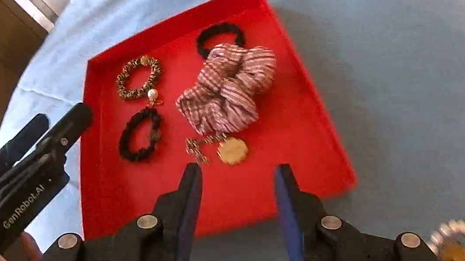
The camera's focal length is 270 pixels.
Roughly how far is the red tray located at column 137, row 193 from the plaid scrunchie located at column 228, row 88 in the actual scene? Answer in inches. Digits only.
5.4
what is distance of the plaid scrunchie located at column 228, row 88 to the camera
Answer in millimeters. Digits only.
227
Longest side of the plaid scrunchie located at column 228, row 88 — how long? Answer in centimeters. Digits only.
9.8
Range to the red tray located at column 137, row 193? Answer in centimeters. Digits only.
24.0
